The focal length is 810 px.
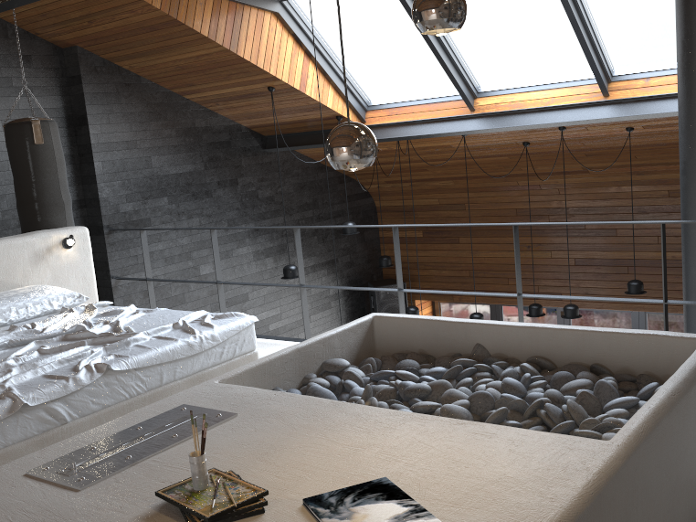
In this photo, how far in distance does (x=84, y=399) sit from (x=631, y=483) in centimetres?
239

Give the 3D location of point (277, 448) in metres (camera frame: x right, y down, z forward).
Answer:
(-0.24, 0.62, 2.69)

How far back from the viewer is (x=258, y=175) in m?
9.45

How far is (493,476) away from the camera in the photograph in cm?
232

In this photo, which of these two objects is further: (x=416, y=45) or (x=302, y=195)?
(x=302, y=195)

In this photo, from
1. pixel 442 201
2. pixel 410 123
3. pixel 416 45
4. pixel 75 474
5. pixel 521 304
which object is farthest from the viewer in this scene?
pixel 442 201

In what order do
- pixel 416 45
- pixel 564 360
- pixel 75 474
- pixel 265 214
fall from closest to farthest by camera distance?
pixel 75 474 < pixel 564 360 < pixel 416 45 < pixel 265 214

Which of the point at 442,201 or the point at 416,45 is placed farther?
the point at 442,201

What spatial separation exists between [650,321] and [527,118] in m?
3.72

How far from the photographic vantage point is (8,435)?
11.0ft

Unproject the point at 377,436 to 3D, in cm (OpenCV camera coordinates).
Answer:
(10, 59, 272)

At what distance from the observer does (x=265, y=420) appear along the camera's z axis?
9.76 feet

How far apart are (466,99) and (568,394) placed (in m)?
4.80

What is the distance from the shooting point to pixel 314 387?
3779 mm

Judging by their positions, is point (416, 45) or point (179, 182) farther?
point (179, 182)

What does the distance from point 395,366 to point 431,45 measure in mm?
3970

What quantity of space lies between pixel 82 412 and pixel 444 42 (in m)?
5.06

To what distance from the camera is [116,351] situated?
4027mm

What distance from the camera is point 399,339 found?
14.6ft

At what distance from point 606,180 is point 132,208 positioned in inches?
207

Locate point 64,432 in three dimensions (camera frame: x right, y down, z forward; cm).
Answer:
(-126, 76, 356)

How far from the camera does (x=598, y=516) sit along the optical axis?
2.21 m

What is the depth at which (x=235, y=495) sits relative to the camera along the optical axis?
89.6 inches
